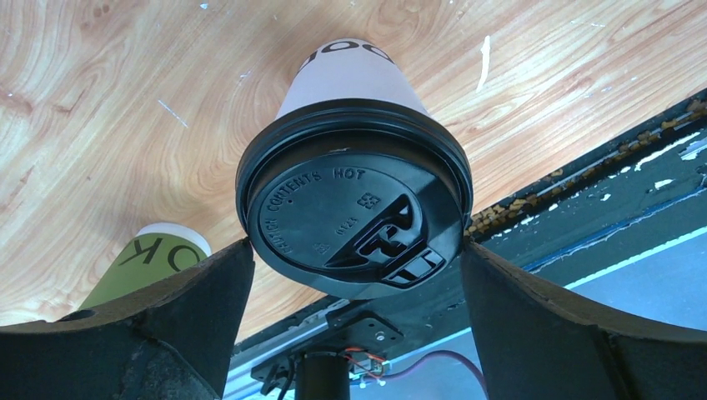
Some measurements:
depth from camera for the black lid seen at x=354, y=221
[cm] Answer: 12.6 cm.
